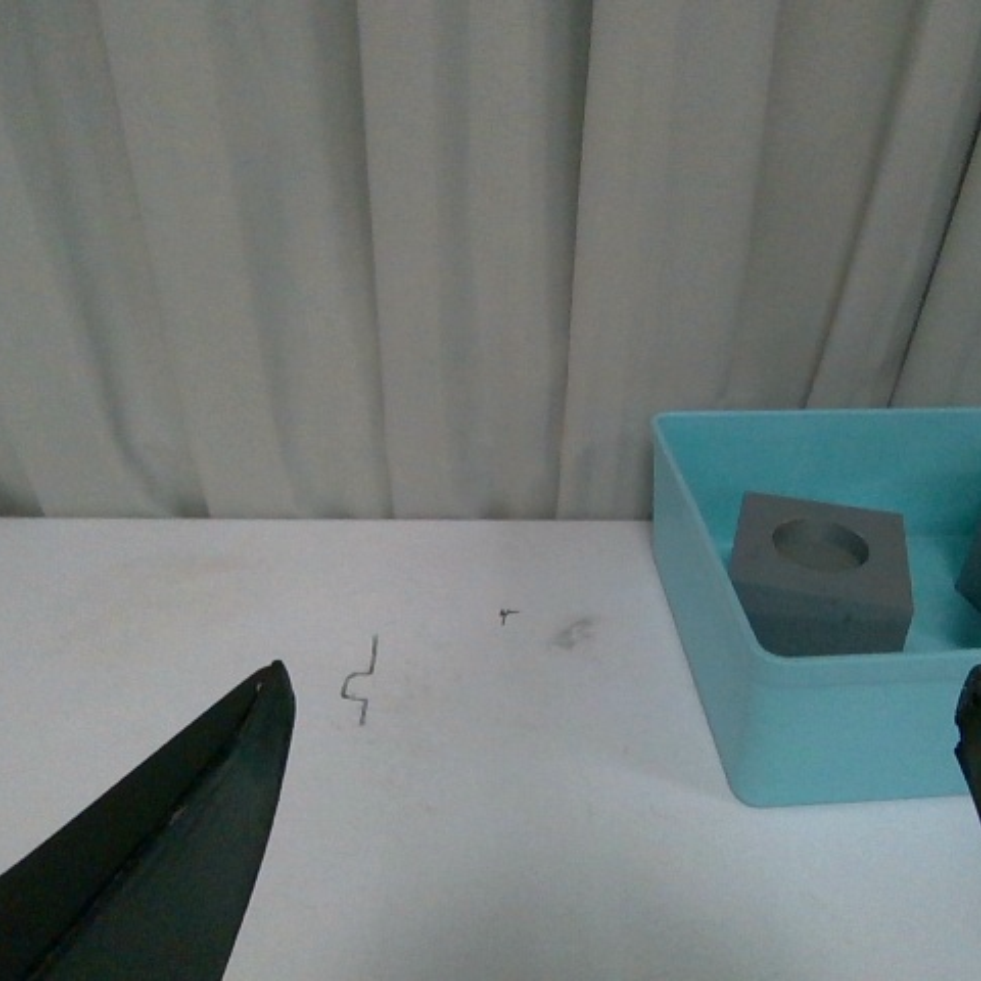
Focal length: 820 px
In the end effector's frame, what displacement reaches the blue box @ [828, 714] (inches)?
4.7 inches right, 7.3 inches down and 7.2 inches forward.
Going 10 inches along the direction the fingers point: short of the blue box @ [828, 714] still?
No.
